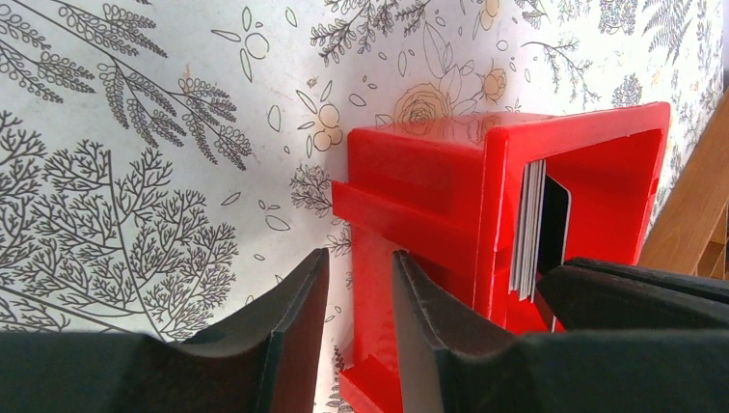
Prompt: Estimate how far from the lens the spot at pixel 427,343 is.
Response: It's 6.8 cm away.

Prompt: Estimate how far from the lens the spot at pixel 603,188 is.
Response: It's 18.8 cm away.

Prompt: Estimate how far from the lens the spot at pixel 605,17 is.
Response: It's 27.0 cm away.

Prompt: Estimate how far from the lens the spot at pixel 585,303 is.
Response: It's 13.0 cm away.

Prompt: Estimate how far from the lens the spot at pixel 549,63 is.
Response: It's 24.2 cm away.

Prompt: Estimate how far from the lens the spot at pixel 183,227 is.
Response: It's 13.4 cm away.

